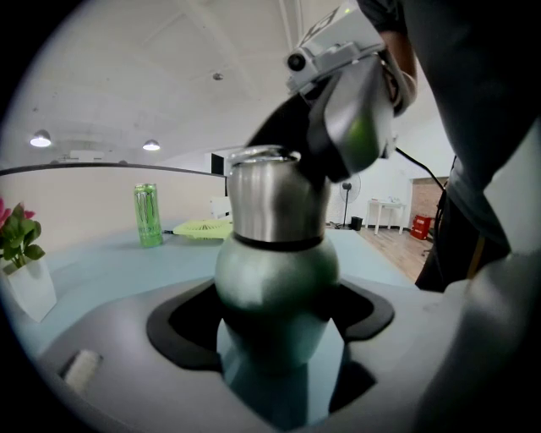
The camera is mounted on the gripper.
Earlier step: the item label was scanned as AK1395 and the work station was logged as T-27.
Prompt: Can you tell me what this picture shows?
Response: A wide-angle view from a gripper shows a shiny metal-topped, pale green container held close to the camera above a light blue table, with a green can, a potted plant with pink flowers and a second robotic gripper nearby.

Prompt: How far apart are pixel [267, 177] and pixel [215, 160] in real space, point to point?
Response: approximately 4.96 m

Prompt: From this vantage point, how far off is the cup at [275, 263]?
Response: approximately 0.07 m

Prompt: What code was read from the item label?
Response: AK1395

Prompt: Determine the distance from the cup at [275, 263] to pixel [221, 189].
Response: approximately 1.07 m

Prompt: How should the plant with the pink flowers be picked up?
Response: Grip it gently by its white pot rather than by the leaves or flowers.

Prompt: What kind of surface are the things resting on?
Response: A light blue tabletop

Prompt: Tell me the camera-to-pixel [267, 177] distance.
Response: approximately 0.06 m

